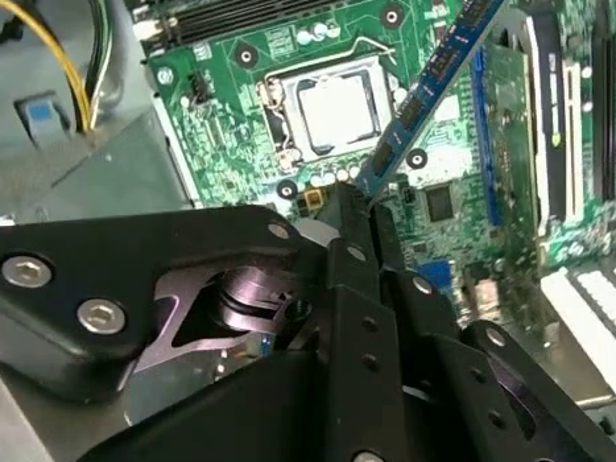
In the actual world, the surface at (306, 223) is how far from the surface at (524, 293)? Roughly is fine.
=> approximately 175 mm
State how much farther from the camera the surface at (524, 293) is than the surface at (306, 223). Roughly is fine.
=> approximately 129 mm
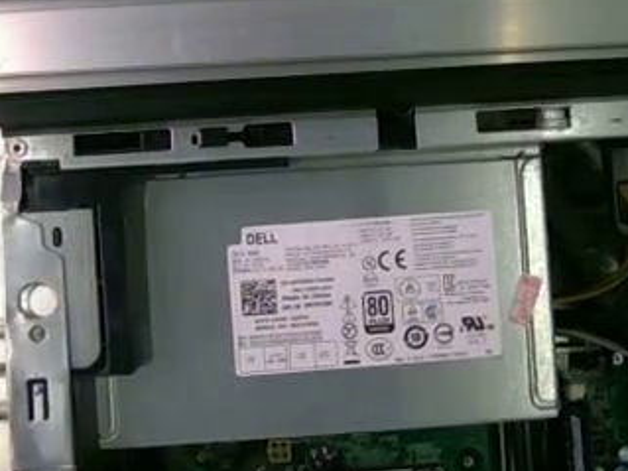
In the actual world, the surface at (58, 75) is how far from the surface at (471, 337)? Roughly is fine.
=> approximately 243 mm
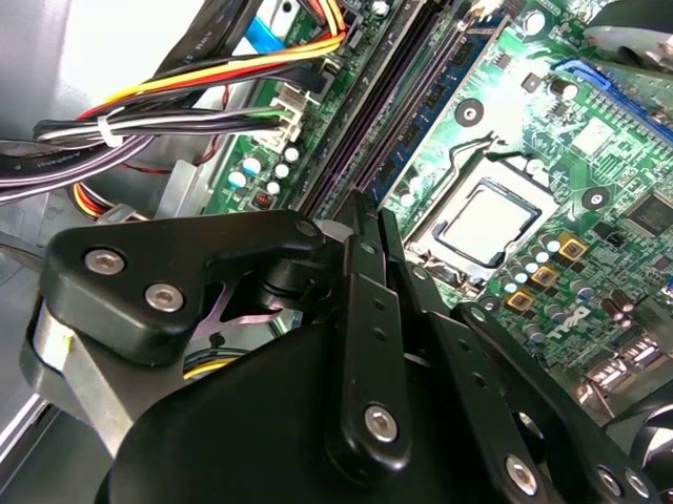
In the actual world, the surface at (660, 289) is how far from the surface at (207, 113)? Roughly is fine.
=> approximately 236 mm
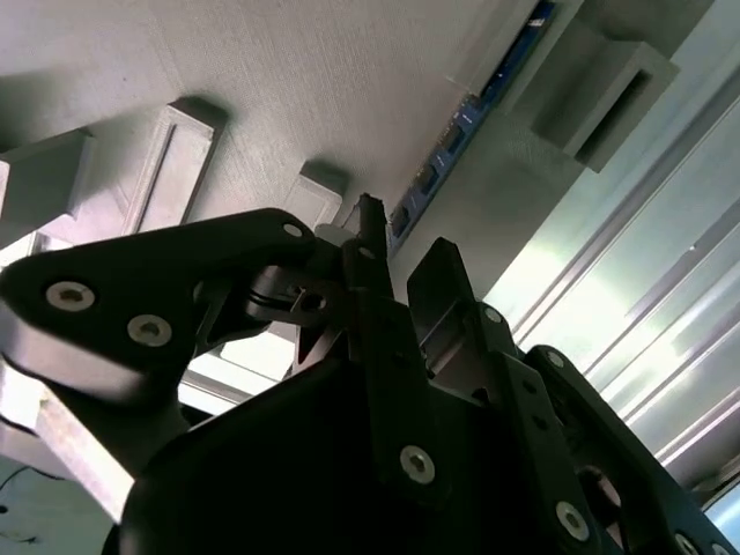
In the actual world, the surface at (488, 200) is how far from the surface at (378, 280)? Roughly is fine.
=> approximately 78 mm
